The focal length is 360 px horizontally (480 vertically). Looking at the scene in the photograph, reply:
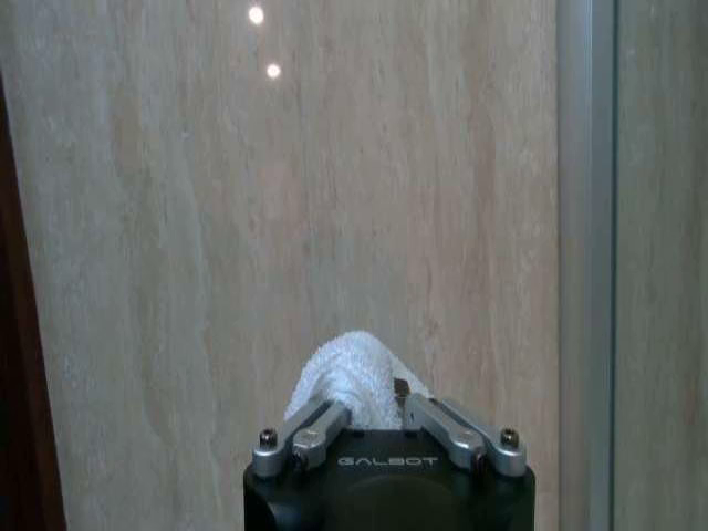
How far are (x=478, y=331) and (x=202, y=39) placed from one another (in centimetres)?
32.7

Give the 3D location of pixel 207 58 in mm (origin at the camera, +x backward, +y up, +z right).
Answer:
(-310, 139, -130)

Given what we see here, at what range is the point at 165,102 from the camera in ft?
1.013

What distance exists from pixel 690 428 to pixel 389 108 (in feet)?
1.421

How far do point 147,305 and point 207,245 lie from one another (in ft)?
0.220

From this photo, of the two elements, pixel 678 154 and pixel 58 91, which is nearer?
pixel 58 91

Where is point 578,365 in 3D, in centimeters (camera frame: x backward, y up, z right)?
(-35.2, -7.0, 21.9)

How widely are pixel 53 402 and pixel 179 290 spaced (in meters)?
0.132

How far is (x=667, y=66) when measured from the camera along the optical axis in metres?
0.356

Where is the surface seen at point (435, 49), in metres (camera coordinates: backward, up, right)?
(-0.334, 0.156, 0.073)

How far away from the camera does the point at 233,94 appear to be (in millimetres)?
315

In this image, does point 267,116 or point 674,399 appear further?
point 674,399

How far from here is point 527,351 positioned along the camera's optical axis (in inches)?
14.59

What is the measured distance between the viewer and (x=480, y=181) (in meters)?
0.350

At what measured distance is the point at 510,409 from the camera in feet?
1.223

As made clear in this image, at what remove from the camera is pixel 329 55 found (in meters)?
0.323

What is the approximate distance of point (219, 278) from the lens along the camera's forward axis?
32.6 cm

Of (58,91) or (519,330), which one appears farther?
(519,330)

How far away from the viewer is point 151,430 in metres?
0.328

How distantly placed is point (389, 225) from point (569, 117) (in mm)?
191

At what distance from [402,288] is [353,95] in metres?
0.143
